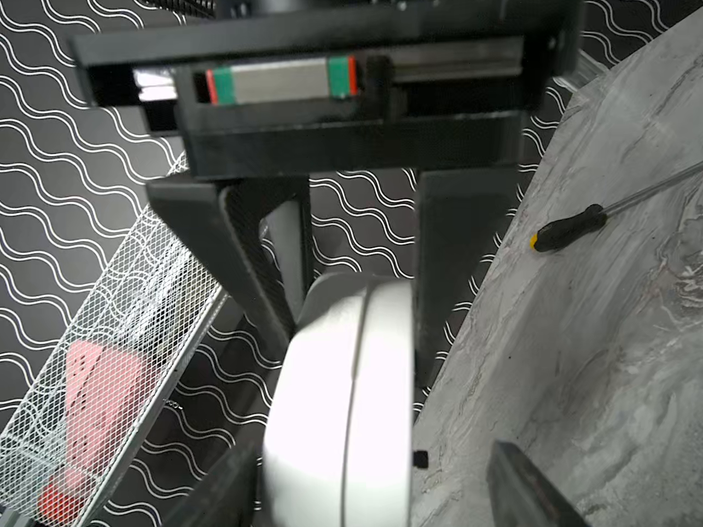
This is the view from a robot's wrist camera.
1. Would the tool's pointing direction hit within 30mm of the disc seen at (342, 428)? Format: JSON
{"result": true}
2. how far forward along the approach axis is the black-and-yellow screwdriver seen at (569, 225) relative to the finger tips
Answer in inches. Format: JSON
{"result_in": 11.8}
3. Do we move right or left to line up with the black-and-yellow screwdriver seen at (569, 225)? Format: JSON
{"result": "right"}
